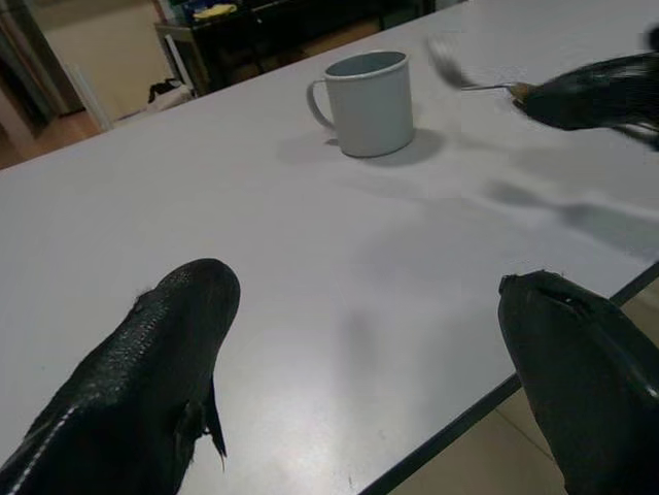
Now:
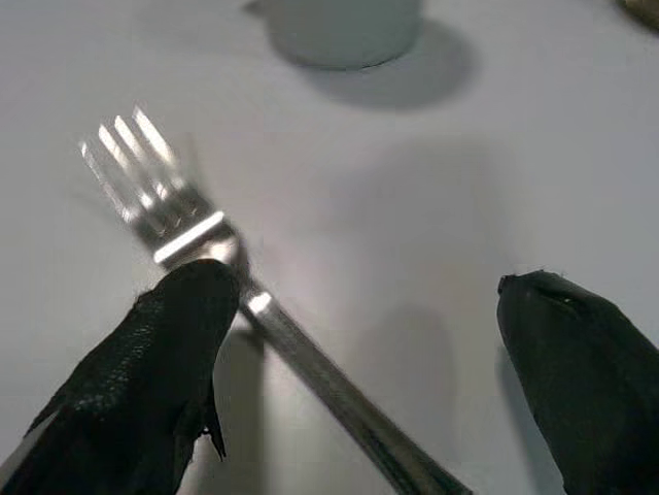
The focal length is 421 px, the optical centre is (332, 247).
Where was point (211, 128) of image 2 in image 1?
[333, 185]
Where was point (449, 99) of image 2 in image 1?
[430, 159]
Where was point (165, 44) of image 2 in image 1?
[303, 164]
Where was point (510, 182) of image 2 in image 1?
[459, 179]
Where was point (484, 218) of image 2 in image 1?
[449, 191]
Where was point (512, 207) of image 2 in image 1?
[461, 186]
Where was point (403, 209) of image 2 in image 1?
[417, 195]
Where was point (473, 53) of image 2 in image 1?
[439, 141]
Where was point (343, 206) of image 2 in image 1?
[393, 198]
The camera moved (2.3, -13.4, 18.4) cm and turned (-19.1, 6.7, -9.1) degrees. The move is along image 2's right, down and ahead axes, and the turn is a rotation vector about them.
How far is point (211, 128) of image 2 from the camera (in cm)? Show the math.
Same point in image 1: (333, 185)
Lens distortion: small
Without the rotation = (333, 185) rotated by (19.1, -6.7, 9.1) degrees = (304, 25)
Disparity in y = 25 - 128 = -103 px
Pixels from centre = 25 - 247 = -222 px
Depth = (focal length * move down - pixels from centre * move ahead) / disparity = (421 * (-13.4) - (-222) * 18.4) / (-103) = (-5641.4 - (-4084.8)) / (-103) = -1556.6 / (-103) = 15.1 cm
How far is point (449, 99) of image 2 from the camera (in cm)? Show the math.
Same point in image 1: (430, 159)
Lens distortion: small
Without the rotation = (430, 159) rotated by (19.1, -6.7, 9.1) degrees = (414, 15)
Disparity in y = 15 - 99 = -84 px
Pixels from centre = 15 - 247 = -232 px
Depth = (focal length * move down - pixels from centre * move ahead) / disparity = (421 * (-13.4) - (-232) * 18.4) / (-84) = (-5641.4 - (-4268.8)) / (-84) = -1372.6 / (-84) = 16.3 cm
